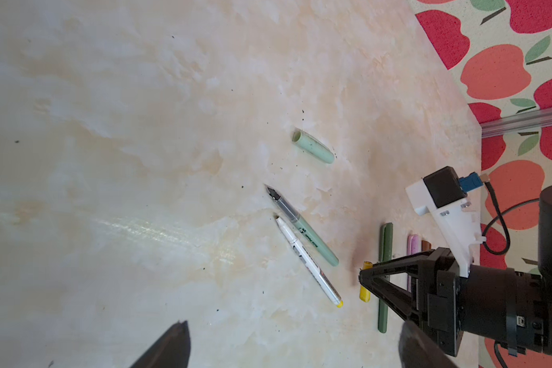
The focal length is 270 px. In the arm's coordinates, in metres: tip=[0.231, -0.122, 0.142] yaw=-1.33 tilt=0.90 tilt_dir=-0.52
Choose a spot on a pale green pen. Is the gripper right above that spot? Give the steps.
Pale green pen: pixel (282, 203)
Where the gripper would land: (169, 278)
Offset right in the picture ≈ 0.097 m
Offset up in the picture ≈ 0.054 m
Picture right, in the arm's axes = (cos(yaw), sin(yaw)) = (cos(-1.33), sin(-1.33)) = (0.238, -0.971)
Picture up, in the arm's axes = (-sin(yaw), cos(yaw)) = (0.971, 0.238)
Move = offset right × picture right + offset up × picture up = 0.097 × (0.238, -0.971) + 0.054 × (0.971, 0.238) = (0.076, -0.081) m
Target = tip + move = (0.231, -0.122) + (0.076, -0.081) = (0.307, -0.203) m
Distance to move = √(0.076² + (-0.081)²) = 0.111 m
Lined up (within 0.02 m)? 0.111 ≥ 0.02, so no
